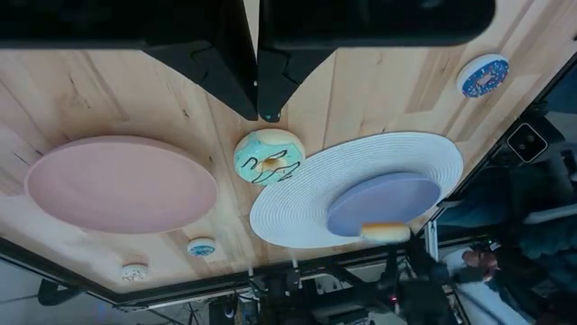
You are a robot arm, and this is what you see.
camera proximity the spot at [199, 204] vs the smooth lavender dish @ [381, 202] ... spot at [199, 204]
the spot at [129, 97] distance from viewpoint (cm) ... 25.8
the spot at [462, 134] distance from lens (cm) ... 39.7
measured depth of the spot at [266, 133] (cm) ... 30.9
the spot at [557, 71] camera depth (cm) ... 33.0
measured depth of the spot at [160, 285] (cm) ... 67.6
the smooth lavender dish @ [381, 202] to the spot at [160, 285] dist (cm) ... 53.5
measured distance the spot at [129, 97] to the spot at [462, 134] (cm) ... 40.5
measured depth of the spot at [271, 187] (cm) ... 41.6
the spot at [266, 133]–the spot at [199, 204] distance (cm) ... 14.8
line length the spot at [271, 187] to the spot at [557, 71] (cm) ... 36.8
